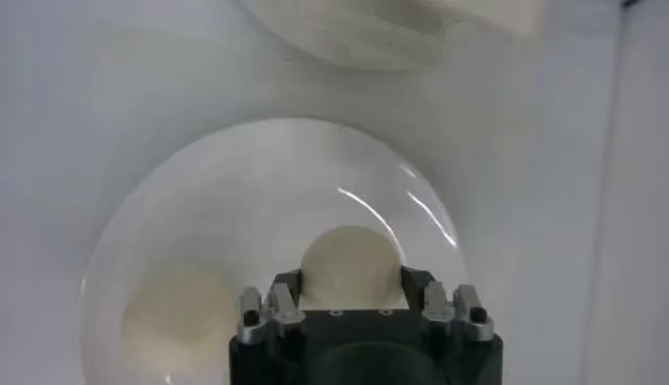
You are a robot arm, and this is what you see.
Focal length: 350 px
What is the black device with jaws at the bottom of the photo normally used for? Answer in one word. Gripping
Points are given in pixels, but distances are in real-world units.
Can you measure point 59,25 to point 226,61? 11.9 cm.
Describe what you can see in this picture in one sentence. A black gripper is holding a pale, rounded object over a whitish round dish on a light surface, with another pale round item in the dish and part of another whitish object at the top.
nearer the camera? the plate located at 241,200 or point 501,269 The plate located at 241,200.
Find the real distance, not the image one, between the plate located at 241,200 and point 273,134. 5.8 cm.
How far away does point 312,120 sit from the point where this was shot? 27.8 cm.
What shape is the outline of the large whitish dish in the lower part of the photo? Round, like a circle
